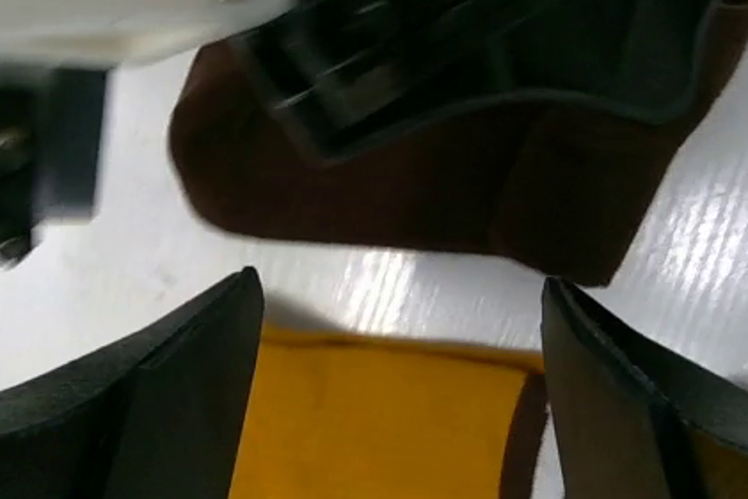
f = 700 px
Prompt: Distance from the end of the fingers to the dark brown knitted sock at column 546, row 187, please. Measure in cm.
Response: 7.2 cm

